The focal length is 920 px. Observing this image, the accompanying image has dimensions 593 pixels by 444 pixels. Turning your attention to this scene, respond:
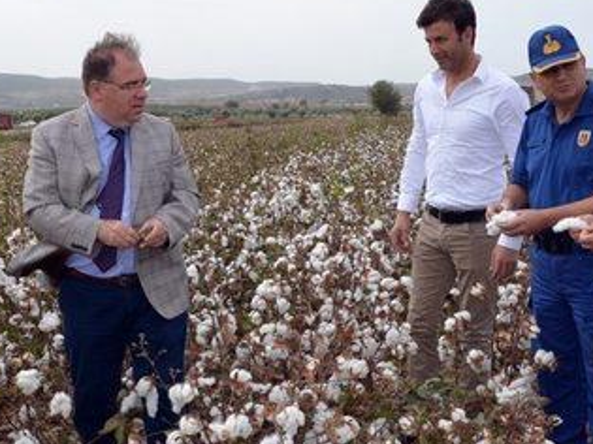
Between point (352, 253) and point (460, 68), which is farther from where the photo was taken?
point (352, 253)

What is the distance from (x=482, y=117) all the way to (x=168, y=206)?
1.65 meters

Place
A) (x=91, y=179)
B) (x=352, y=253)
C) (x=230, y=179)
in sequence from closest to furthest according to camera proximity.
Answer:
1. (x=91, y=179)
2. (x=352, y=253)
3. (x=230, y=179)

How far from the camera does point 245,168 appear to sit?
57.2ft

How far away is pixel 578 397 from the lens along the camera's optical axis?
14.1ft

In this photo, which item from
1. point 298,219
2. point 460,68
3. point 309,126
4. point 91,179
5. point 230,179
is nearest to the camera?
point 91,179

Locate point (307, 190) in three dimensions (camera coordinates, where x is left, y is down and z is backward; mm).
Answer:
(-121, -355, -10581)

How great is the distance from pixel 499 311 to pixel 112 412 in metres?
2.52

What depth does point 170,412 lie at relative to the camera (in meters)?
4.03

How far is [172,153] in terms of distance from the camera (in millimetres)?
3923

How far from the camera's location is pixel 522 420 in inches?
131

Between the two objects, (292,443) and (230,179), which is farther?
(230,179)

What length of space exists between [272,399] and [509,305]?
8.05 ft

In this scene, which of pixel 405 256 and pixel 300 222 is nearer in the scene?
pixel 405 256

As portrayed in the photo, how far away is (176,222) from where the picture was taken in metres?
3.74

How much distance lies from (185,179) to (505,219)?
1347mm

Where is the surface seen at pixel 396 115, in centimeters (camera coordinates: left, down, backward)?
(-539, -579, -5096)

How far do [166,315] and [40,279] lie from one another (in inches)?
23.7

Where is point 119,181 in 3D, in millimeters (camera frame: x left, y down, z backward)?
(745, -171, -3809)

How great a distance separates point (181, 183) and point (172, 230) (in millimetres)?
330

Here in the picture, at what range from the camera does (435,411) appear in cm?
393

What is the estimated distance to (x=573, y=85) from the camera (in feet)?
12.6

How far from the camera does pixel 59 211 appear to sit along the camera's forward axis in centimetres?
360
